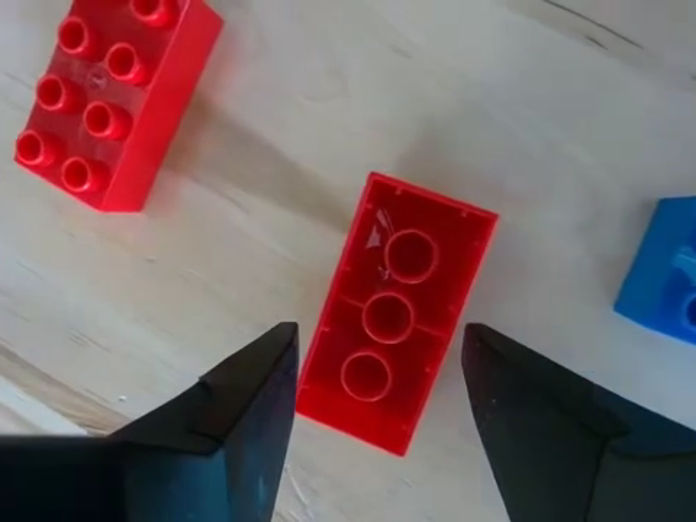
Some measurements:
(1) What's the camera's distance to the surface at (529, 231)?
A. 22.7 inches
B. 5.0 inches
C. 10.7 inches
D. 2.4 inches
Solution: B
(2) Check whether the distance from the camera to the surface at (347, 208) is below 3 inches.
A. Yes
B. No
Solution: B
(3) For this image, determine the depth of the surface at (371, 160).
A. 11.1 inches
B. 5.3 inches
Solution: B
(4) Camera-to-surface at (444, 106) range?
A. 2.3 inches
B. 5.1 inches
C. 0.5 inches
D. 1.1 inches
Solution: B
